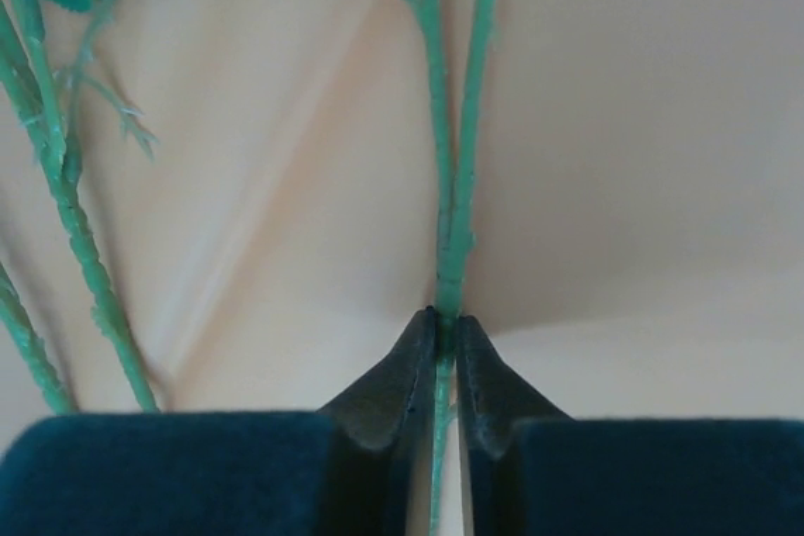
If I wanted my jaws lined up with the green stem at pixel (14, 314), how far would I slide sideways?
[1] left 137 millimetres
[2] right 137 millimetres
1
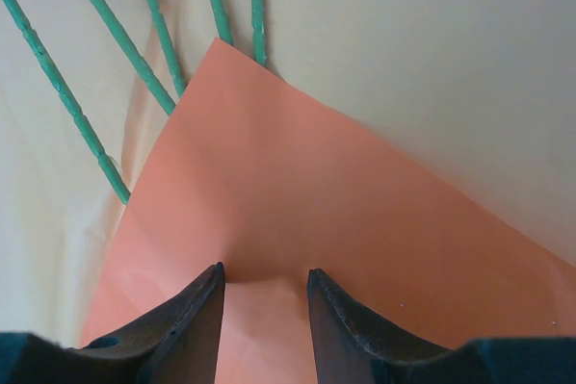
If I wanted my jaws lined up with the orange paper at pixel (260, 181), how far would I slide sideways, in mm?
left 2 millimetres
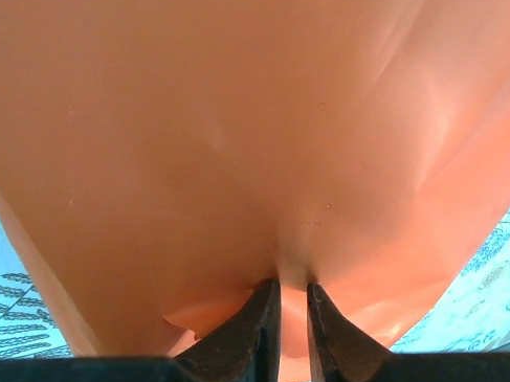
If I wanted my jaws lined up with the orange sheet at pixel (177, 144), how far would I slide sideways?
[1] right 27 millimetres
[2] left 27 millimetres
2
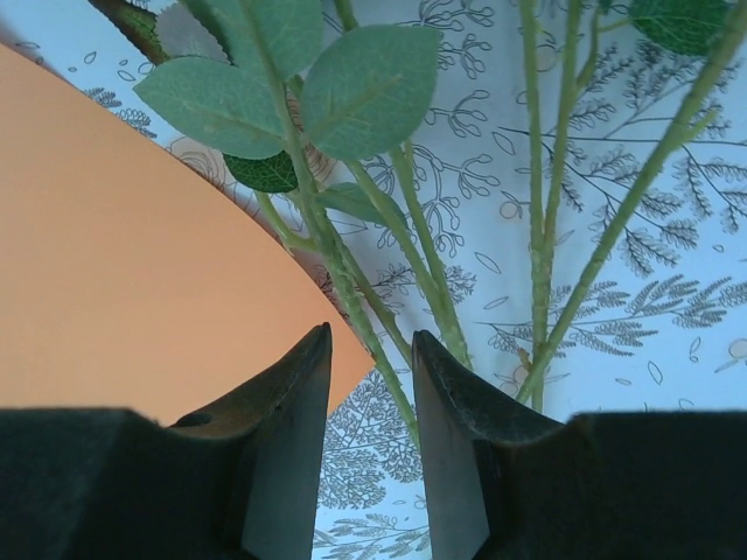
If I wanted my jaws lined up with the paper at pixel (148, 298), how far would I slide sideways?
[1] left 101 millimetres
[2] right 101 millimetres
1
